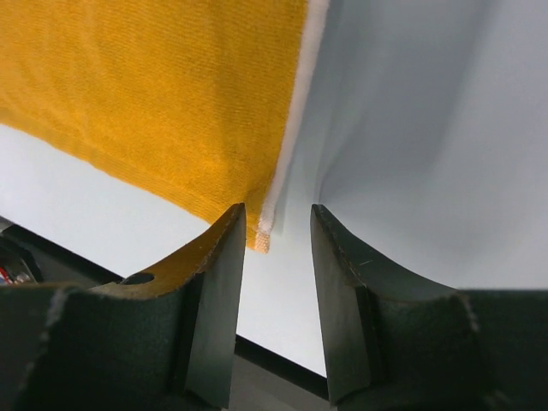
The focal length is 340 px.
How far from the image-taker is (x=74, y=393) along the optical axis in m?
0.036

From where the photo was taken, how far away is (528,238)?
0.419 feet

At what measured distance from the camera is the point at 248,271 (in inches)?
8.19

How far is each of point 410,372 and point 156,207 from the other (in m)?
0.201

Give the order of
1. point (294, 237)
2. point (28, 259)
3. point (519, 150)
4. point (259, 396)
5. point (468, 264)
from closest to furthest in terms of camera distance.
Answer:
point (519, 150) < point (468, 264) < point (294, 237) < point (259, 396) < point (28, 259)

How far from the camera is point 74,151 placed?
0.220 meters

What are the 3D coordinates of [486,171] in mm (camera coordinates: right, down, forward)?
(76, -9, 124)

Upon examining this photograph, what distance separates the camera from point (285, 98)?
0.442ft

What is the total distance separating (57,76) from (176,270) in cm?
16.7

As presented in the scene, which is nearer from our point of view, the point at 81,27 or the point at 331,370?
the point at 331,370

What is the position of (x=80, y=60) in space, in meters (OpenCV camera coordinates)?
(-0.102, -0.069, 0.172)

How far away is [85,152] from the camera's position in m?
0.216

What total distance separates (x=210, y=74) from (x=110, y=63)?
0.195ft

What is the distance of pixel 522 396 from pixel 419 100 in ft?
0.365

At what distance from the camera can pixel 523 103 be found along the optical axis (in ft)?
0.362

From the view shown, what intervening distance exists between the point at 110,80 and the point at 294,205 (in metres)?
0.111

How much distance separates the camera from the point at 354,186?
150mm

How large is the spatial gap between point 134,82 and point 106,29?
0.025m

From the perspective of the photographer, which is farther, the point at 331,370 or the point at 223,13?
the point at 223,13

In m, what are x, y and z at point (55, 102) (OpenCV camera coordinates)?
(-0.132, -0.055, 0.197)

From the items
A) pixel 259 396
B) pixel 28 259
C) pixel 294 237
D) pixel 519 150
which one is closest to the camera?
pixel 519 150

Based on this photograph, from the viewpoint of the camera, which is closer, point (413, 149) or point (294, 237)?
point (413, 149)

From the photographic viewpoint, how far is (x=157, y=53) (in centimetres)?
14.8
